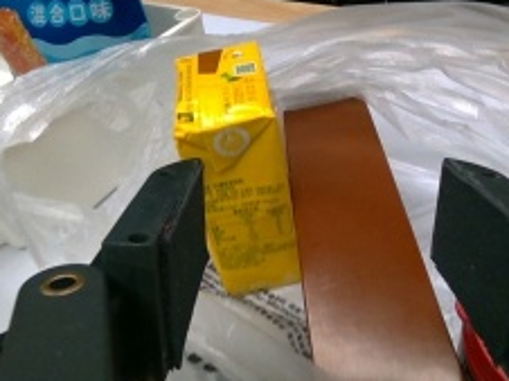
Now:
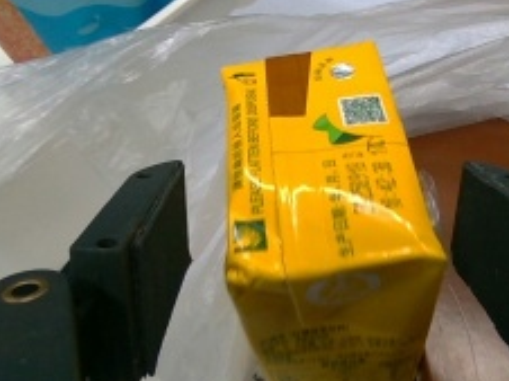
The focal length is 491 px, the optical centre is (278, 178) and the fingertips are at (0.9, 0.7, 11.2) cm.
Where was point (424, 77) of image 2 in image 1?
[298, 70]
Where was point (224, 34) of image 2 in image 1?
[177, 45]
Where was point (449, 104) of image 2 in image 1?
[316, 86]
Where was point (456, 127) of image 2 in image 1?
[327, 103]
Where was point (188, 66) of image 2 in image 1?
[156, 67]
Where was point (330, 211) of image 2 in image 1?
[223, 104]
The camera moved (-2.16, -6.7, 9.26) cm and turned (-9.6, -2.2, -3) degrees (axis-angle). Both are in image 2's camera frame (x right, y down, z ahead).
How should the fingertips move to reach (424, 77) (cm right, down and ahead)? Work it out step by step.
Match in image 1: (298, 70)
Lens distortion: small
Without the rotation = (298, 70) rotated by (9.6, 2.2, 3) degrees = (327, -19)
Disparity in x = 327 - 424 = -97 px
Pixels from centre = 327 - 278 = 49 px
Depth = (focal length * move right - pixels from centre * move ahead) / disparity = (491 * (-2.16) - 49 * 9.26) / (-97) = (-1060.56 - 453.74) / (-97) = -1514.3 / (-97) = 15.6 cm
Right of the camera = (x - centre x) * depth / focal length = (424 - 278) * 15.6 / 491 = 4.6 cm
Down from the camera = (y - centre y) * depth / focal length = (77 - 178) * 15.6 / 491 = -3.2 cm
From the fingertips = (right, down, depth) - fingertips = (4.6, -3.2, 15.6) - (0.9, 0.7, 11.2) = (3.7, -3.9, 4.4) cm
Would closing now pinch that exact spot? no
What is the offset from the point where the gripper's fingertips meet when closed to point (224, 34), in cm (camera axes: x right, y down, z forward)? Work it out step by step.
Match in image 1: (177, 45)
Lens distortion: small
Without the rotation = (177, 45) rotated by (9.6, 2.2, 3) degrees = (200, -52)
Disparity in y = -52 - 34 = -86 px
Pixels from centre = -52 - 178 = -230 px
Depth = (focal length * move down - pixels from centre * move ahead) / disparity = (491 * (-6.7) - (-230) * 9.26) / (-86) = (-3289.7 - (-2129.8)) / (-86) = -1159.9 / (-86) = 13.5 cm
Right of the camera = (x - centre x) * depth / focal length = (224 - 278) * 13.5 / 491 = -1.5 cm
Down from the camera = (y - centre y) * depth / focal length = (34 - 178) * 13.5 / 491 = -4.0 cm
From the fingertips = (right, down, depth) - fingertips = (-1.5, -4.0, 13.5) - (0.9, 0.7, 11.2) = (-2.4, -4.7, 2.3) cm
Would closing now pinch that exact spot? no
